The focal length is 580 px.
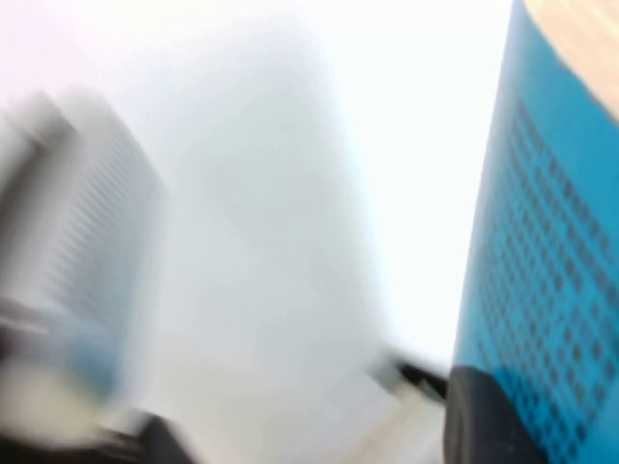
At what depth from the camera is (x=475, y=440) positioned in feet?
0.275

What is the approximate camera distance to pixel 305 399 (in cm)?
46.2

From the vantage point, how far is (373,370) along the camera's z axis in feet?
1.525

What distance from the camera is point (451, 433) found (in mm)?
106

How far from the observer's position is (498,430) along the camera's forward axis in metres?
0.086

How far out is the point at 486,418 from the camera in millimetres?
89

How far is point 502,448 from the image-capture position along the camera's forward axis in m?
0.082

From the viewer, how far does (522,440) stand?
84 millimetres

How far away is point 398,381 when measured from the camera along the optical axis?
45.5cm
